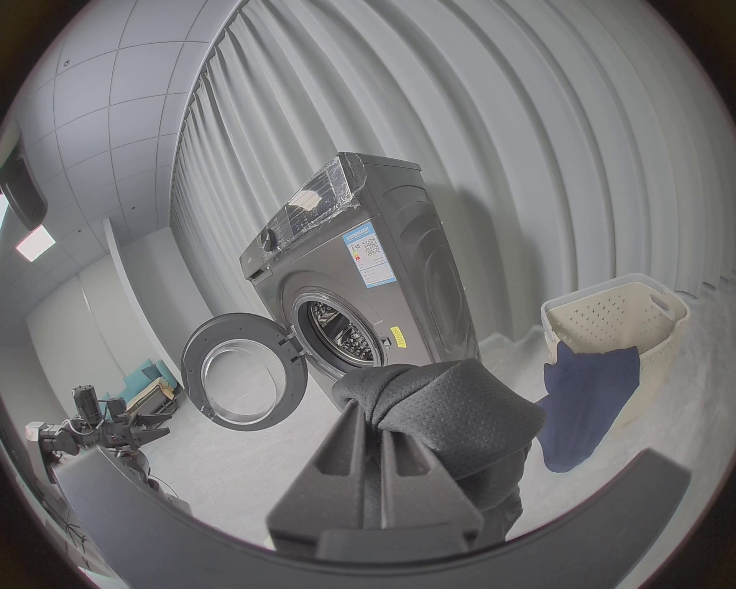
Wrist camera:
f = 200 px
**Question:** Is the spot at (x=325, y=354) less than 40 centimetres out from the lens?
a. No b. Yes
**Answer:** a.

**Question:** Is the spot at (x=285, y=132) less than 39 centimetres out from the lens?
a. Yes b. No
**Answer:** b.

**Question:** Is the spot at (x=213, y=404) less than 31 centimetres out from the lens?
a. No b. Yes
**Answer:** a.

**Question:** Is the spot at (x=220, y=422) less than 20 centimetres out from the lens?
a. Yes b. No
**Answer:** b.

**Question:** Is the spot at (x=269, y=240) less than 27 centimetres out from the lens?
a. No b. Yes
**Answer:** a.

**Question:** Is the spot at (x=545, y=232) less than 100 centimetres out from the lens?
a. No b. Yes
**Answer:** b.

